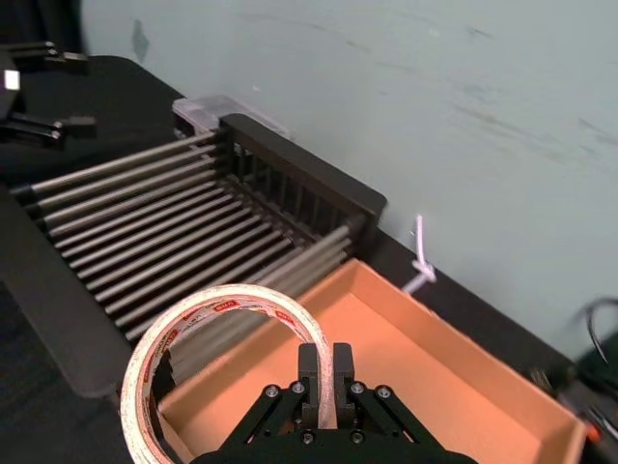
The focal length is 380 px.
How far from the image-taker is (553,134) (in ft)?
0.939

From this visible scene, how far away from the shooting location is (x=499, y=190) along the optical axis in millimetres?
332

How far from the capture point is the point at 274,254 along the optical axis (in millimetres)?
375

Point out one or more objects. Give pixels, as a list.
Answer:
- band (194,315)

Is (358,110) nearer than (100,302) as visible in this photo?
No

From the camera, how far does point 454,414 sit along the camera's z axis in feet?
0.929

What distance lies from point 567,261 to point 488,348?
99 mm

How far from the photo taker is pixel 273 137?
0.392 m

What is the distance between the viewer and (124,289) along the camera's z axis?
0.317 m

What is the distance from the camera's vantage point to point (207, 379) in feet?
0.799

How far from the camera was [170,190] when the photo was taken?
15.94 inches

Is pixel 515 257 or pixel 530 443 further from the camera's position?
pixel 515 257

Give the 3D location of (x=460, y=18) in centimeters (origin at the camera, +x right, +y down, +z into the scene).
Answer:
(11.9, -17.5, 30.2)

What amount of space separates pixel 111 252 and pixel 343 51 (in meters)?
0.304

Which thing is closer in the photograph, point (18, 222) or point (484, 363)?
point (18, 222)

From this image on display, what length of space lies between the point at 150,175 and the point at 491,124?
0.321m

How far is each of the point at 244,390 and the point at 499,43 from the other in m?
0.324

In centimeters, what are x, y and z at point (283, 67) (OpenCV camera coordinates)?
(-3.4, -20.8, 46.3)
